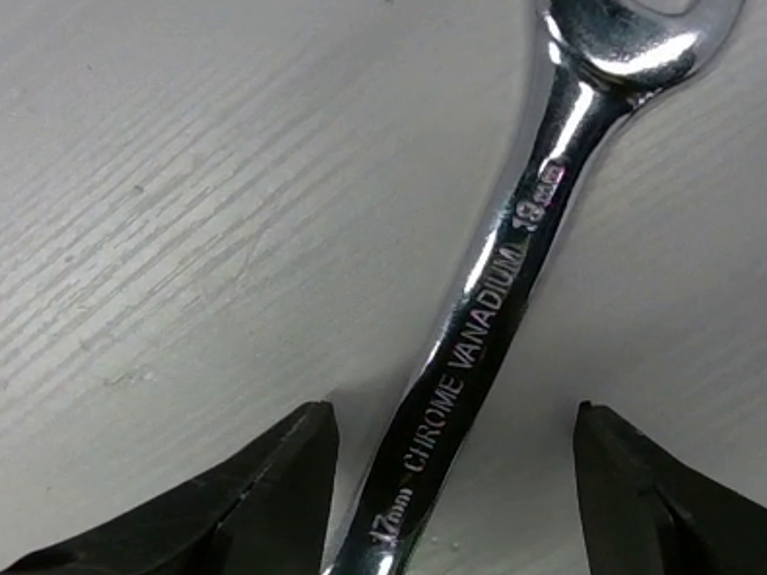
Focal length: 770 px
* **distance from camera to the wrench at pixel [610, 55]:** 13.7 cm
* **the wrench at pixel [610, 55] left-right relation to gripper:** right
